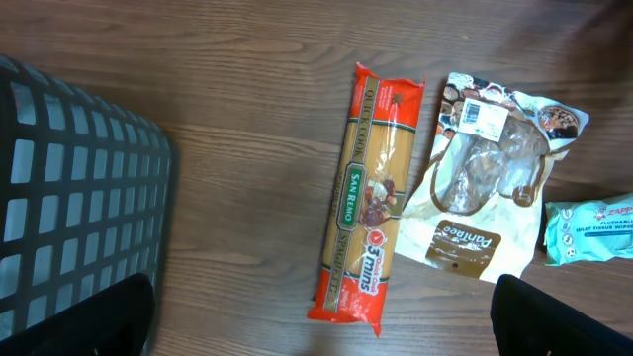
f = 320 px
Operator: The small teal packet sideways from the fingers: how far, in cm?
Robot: right by 30.4
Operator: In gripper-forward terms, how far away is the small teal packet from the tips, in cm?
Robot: 22.6
